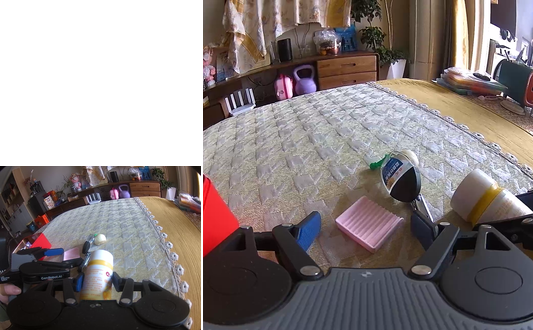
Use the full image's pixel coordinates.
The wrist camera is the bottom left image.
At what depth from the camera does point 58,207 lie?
5.737ft

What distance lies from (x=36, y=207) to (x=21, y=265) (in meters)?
2.592

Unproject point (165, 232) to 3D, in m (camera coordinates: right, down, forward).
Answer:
(0.180, -0.052, 0.203)

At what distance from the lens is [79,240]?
28.2 cm

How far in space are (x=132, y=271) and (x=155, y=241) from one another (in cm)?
10.0

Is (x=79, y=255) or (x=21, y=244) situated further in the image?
(x=21, y=244)

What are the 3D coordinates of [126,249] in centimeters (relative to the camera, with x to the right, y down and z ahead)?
(6.3, -0.5, 20.3)

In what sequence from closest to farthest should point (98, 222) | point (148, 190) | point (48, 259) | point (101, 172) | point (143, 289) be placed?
1. point (143, 289)
2. point (48, 259)
3. point (98, 222)
4. point (148, 190)
5. point (101, 172)

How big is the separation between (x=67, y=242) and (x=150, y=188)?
1491 mm

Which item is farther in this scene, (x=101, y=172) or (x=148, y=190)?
(x=101, y=172)

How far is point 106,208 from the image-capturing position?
0.404 meters

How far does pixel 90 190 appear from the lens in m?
1.491

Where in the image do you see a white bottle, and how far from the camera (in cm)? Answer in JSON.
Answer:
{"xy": [99, 269], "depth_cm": 12.2}

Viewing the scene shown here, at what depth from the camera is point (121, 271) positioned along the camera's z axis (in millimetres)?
169

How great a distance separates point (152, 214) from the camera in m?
0.280

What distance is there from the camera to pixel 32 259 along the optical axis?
0.149m

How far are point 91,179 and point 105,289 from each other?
1.860 meters

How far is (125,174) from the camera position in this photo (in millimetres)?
1218
